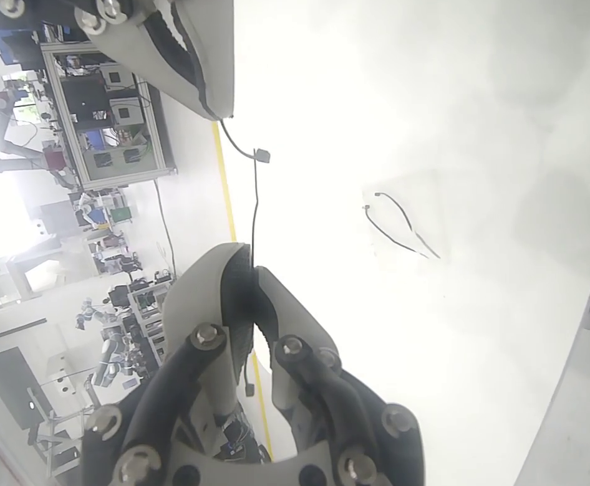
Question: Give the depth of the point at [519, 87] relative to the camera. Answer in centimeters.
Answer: 23.0 centimetres

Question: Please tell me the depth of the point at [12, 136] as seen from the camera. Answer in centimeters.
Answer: 322.9 centimetres

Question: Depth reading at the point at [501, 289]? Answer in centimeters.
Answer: 27.2 centimetres

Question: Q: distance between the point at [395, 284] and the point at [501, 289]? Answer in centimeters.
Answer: 11.0 centimetres

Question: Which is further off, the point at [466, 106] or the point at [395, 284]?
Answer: the point at [395, 284]

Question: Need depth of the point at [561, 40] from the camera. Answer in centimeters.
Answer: 20.4 centimetres

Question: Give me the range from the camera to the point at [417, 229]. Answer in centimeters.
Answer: 32.5 centimetres

